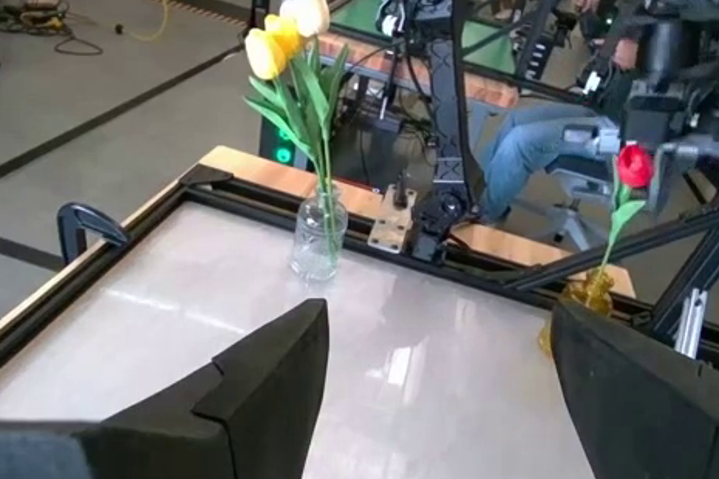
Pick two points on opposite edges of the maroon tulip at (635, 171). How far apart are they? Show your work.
Physical span ≈ 4.2 cm
Edge pixels: (635, 146), (635, 187)
Span in the image = 187 − 146 = 41 px
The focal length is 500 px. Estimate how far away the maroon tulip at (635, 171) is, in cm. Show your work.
Distance = focal length × physical span ÷ span in the image = 500 × 4.2 ÷ 41 = 51.2 cm
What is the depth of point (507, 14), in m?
1.917
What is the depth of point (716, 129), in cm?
49.9
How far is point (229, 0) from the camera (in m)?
4.864
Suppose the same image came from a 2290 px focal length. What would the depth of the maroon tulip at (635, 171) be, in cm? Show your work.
Distance = focal length × physical span ÷ span in the image = 2290 × 4.2 ÷ 41 = 234.6 cm
